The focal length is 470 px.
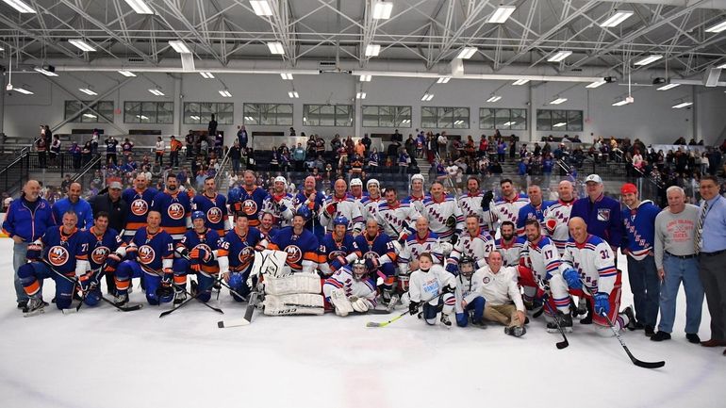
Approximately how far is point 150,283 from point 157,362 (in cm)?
231

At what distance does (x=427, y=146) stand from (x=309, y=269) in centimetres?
1706

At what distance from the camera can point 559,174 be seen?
12.4 metres

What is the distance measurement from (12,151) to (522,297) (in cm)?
2421

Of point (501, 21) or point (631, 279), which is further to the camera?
point (501, 21)

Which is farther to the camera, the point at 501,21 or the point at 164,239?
the point at 501,21

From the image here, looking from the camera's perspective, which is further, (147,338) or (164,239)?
(164,239)

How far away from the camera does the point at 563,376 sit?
3.94 m

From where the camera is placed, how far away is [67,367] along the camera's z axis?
4027mm

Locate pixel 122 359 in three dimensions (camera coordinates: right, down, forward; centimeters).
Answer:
(-218, 141, 423)

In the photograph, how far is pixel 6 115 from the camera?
25.9 meters

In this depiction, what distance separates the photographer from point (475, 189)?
25.0 ft

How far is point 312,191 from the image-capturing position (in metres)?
7.80

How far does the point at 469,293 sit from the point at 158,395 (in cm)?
353

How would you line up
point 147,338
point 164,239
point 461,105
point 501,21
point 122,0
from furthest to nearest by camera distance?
point 461,105, point 122,0, point 501,21, point 164,239, point 147,338

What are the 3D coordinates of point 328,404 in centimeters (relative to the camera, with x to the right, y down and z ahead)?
(-25, 145, 337)

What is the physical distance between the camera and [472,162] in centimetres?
1819

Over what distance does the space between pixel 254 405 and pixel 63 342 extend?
8.60 feet

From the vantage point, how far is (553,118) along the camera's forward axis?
27.4 meters

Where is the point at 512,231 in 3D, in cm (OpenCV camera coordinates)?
(193, 35, 604)

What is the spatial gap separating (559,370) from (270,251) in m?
3.78

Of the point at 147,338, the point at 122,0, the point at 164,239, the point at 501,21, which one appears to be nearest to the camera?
the point at 147,338

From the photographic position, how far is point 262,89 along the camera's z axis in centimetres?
2634
